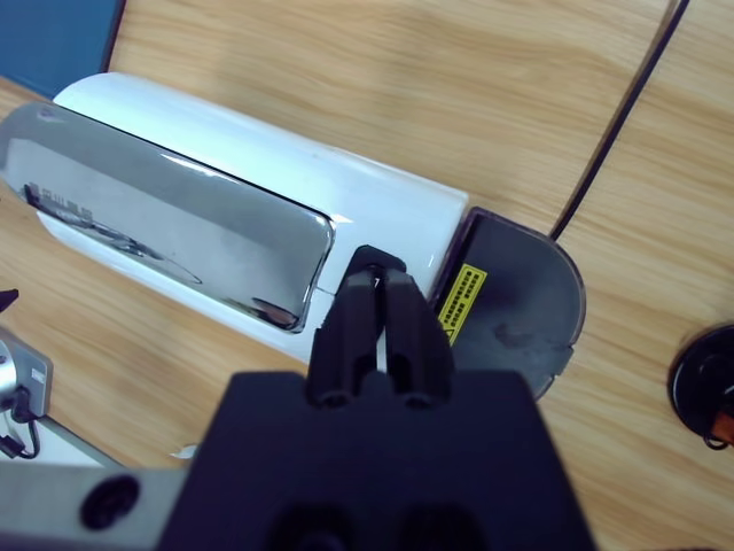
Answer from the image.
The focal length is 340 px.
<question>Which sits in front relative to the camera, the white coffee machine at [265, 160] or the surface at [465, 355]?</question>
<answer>the white coffee machine at [265, 160]</answer>
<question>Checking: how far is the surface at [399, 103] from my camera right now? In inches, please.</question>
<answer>12.6 inches</answer>
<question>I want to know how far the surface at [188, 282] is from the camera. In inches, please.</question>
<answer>5.7 inches</answer>
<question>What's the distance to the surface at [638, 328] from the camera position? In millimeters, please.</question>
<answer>306 millimeters</answer>
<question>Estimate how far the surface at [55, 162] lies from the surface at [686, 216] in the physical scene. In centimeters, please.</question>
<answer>42.3 centimeters</answer>
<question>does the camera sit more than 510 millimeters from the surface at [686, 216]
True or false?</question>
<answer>false</answer>
